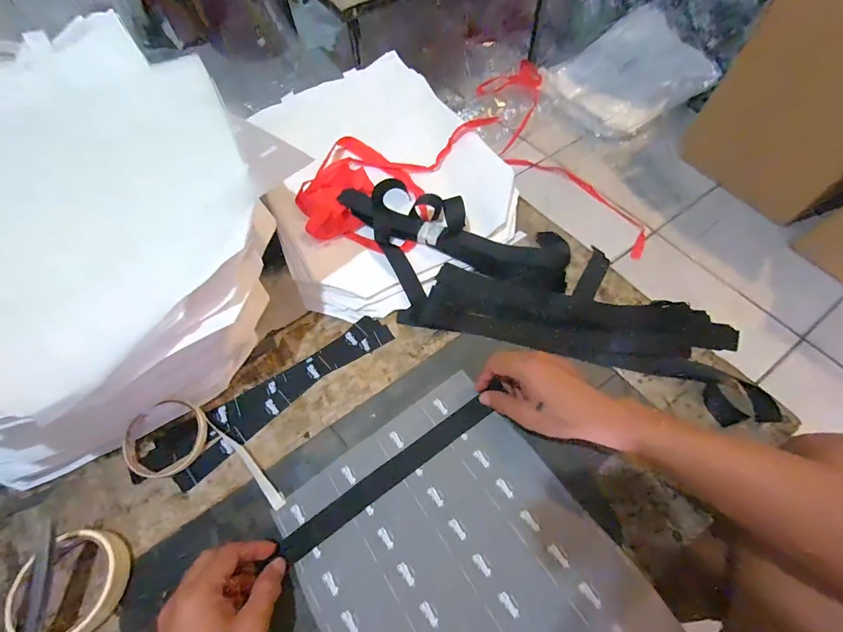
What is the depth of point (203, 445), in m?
0.40
